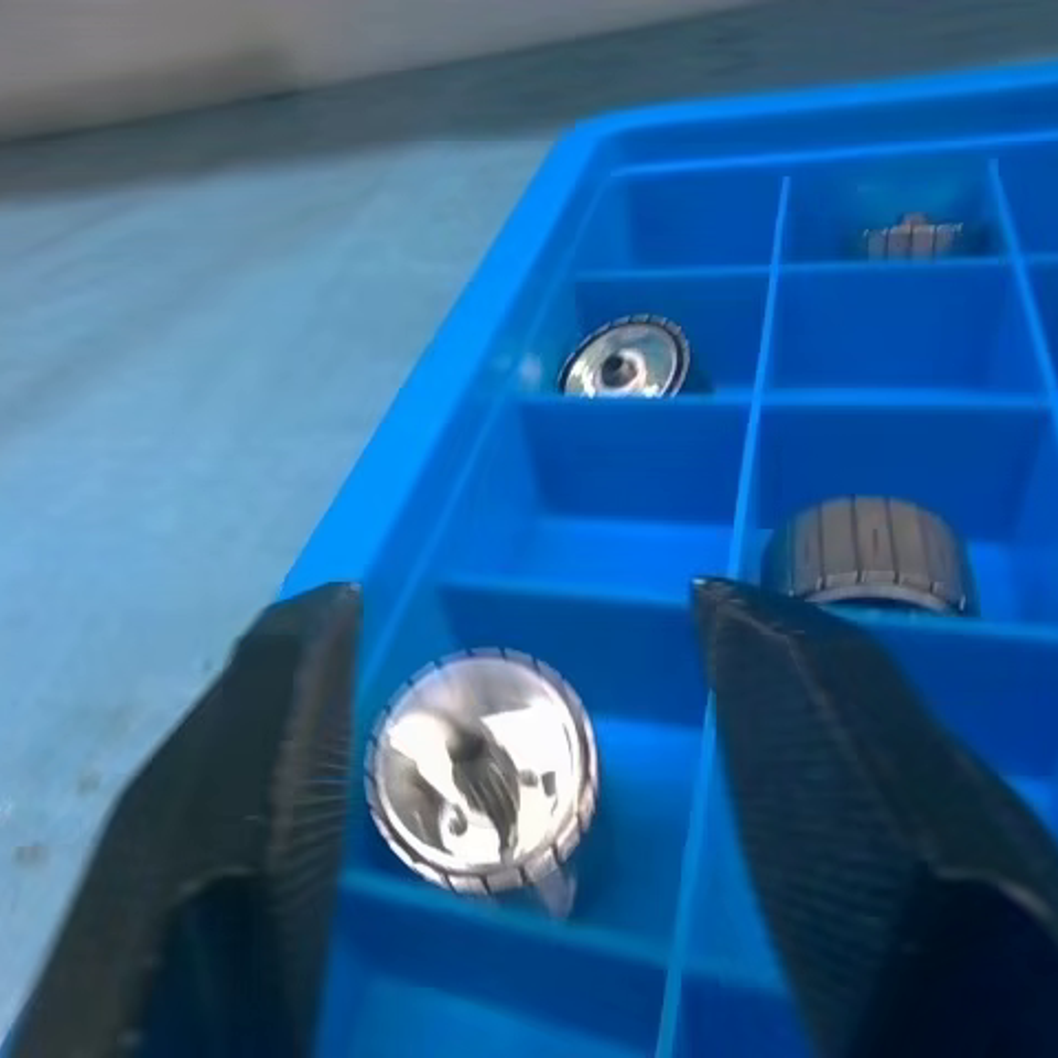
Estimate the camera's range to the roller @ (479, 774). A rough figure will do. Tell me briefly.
Relative to the camera, the roller @ (479, 774) sits at a depth of 5 inches.

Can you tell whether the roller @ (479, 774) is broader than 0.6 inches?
yep

